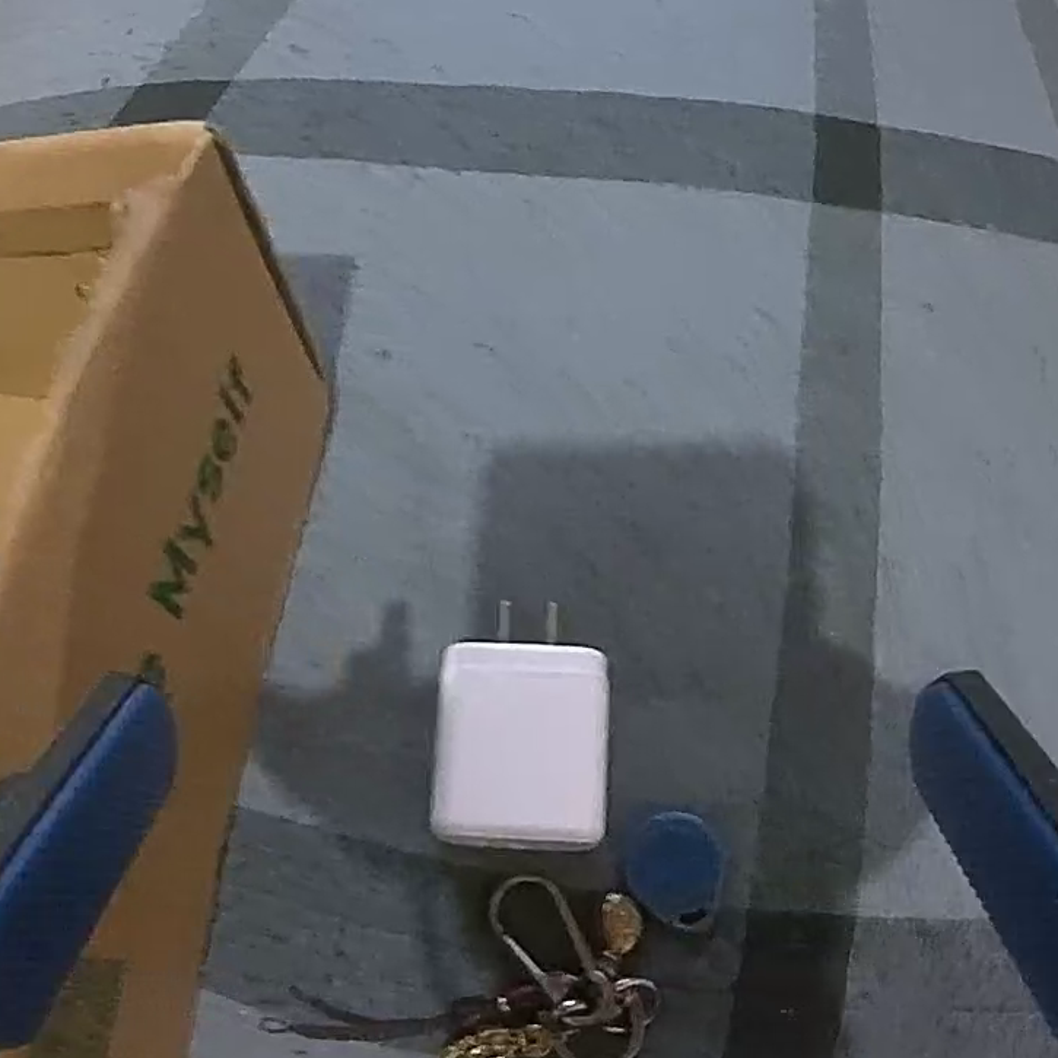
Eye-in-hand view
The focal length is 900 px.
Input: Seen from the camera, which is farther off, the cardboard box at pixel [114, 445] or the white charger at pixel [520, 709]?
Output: That would be the white charger.
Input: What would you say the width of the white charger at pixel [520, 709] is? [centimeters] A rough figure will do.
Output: About 4 cm.
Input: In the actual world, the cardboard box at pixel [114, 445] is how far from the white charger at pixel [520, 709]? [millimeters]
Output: Approximately 115 mm.
